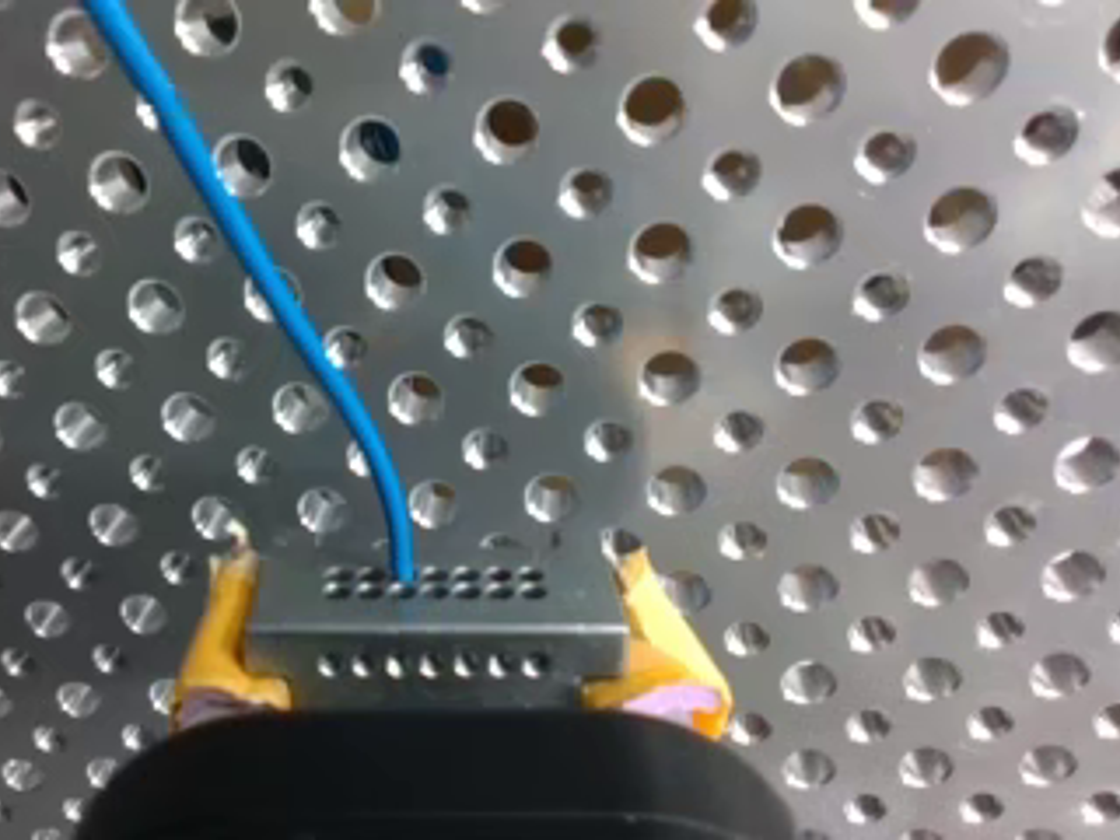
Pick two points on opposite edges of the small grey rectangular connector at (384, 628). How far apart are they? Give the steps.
Physical span ≈ 4.0 cm
Edge pixels: (250, 628), (624, 628)
Apparent span = 624 − 250 = 374 px
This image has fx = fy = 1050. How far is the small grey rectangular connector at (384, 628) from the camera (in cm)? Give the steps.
Distance from the camera = focal length × physical span ÷ apparent span = 1050 × 4.0 ÷ 374 = 11.2 cm
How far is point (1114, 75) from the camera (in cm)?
13.5
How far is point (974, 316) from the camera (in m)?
0.15
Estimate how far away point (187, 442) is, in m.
0.18
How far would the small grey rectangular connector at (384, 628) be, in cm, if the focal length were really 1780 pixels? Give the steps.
Distance from the camera = focal length × physical span ÷ apparent span = 1780 × 4.0 ÷ 374 = 19.0 cm
